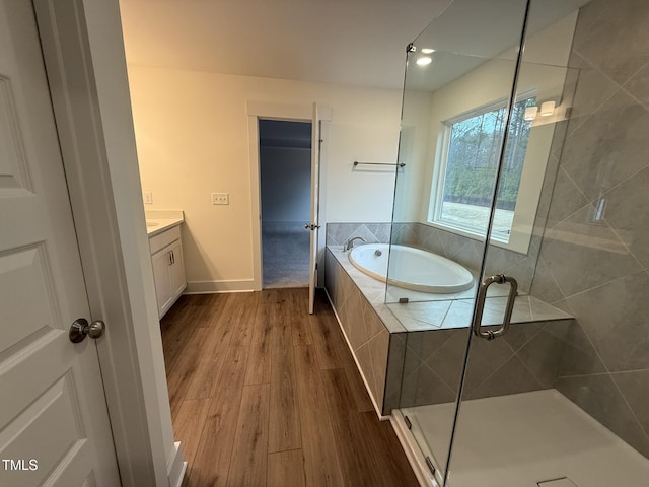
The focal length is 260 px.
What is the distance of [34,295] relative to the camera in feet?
2.08

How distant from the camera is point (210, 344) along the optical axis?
2125 mm

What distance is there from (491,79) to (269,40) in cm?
176

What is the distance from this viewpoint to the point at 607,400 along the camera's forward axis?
147 cm

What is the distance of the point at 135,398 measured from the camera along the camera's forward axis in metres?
0.86

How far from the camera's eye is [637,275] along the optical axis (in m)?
1.35

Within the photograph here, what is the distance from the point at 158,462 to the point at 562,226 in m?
2.49

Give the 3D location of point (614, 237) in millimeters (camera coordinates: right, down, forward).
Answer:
(1617, -31, 1440)

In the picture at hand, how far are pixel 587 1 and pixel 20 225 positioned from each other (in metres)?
2.80

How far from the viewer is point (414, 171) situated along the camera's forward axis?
9.27 feet

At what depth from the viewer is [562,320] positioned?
161cm

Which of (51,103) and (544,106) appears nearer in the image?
(51,103)

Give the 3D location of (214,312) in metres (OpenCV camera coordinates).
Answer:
(-1.12, 0.71, 2.63)

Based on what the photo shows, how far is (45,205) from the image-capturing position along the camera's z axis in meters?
0.65

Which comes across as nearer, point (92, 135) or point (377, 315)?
point (92, 135)

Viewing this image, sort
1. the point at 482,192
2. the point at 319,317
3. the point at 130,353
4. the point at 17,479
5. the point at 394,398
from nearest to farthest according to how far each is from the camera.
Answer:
1. the point at 17,479
2. the point at 130,353
3. the point at 394,398
4. the point at 482,192
5. the point at 319,317

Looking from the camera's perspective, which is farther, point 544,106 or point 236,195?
point 236,195

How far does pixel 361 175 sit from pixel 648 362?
2.56 metres

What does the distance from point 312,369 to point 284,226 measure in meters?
5.94

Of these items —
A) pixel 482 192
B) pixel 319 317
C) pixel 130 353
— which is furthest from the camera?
pixel 319 317

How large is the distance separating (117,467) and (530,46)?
121 inches

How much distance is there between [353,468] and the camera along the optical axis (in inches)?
48.7

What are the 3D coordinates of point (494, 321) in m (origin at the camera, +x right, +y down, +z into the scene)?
(1.02, 0.47, 1.55)
